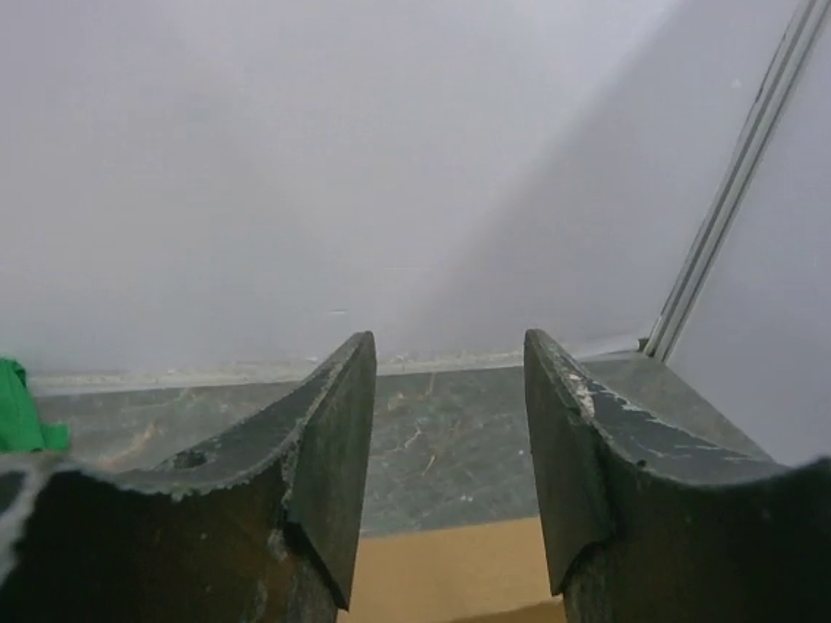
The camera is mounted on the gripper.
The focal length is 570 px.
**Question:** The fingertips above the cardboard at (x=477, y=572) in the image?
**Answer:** yes

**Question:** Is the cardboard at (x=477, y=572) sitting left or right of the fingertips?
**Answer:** right

